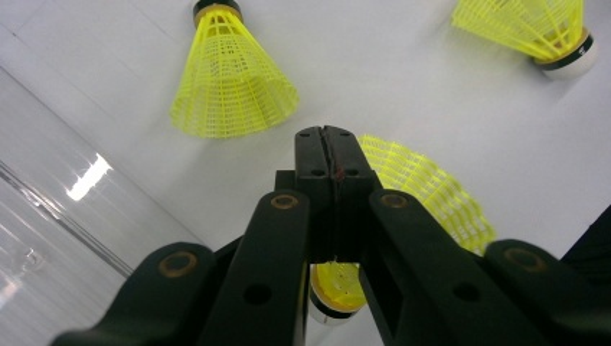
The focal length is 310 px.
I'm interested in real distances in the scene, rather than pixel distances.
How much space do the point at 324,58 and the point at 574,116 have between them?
16.6 cm

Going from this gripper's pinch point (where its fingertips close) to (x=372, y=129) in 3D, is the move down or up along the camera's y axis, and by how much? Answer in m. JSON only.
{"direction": "up", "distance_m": 0.023}

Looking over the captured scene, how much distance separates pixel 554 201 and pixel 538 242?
2.9 cm

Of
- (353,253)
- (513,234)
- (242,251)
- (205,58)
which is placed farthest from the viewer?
(513,234)

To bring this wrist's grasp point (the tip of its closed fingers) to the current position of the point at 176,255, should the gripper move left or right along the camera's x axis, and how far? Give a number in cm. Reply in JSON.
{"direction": "left", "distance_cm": 3.1}

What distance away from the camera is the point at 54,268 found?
0.619 feet

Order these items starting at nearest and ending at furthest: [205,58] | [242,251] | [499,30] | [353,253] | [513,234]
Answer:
[242,251] < [353,253] < [205,58] < [499,30] < [513,234]

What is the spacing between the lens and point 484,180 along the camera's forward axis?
0.656 ft

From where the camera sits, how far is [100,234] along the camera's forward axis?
189 millimetres

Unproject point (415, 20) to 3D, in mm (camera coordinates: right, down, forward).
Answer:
(68, -95, 193)

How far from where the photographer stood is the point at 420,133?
19.6cm

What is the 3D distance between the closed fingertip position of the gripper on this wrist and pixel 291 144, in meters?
0.09

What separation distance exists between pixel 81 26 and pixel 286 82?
136mm

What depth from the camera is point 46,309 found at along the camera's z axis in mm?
190

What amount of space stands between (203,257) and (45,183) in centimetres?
18.4

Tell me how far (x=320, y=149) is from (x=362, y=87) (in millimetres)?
104

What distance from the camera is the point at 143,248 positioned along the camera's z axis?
0.627ft

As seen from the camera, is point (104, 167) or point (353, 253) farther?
point (104, 167)

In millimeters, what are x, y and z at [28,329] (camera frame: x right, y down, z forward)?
(-169, 95, 190)

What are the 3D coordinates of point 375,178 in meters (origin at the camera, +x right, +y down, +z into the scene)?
(0.020, 0.001, 0.091)

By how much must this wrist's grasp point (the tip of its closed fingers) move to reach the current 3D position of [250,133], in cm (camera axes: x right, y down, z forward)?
(-3.9, -2.0, 8.3)

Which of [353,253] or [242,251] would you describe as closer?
[242,251]

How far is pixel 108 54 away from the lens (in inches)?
7.27

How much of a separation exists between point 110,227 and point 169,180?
1.80 inches

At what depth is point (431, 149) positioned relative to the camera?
19.7cm

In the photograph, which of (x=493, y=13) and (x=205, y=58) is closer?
(x=205, y=58)

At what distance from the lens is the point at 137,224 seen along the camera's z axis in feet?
0.62
